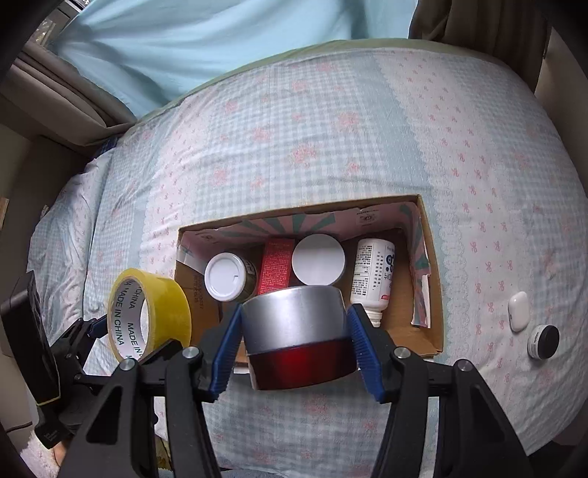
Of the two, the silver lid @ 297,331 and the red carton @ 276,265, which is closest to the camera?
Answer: The silver lid, it seems.
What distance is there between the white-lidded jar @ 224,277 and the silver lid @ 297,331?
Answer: 230 millimeters
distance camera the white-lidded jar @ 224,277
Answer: Maybe 297 millimeters.
